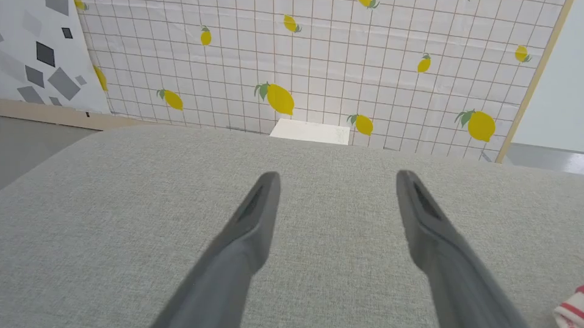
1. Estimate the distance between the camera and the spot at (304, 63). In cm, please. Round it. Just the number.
82
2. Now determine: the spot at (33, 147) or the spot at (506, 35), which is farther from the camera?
spot at (33, 147)
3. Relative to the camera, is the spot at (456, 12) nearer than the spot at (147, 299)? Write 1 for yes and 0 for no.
0
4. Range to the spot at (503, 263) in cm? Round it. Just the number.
22
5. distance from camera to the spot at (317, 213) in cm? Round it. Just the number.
27
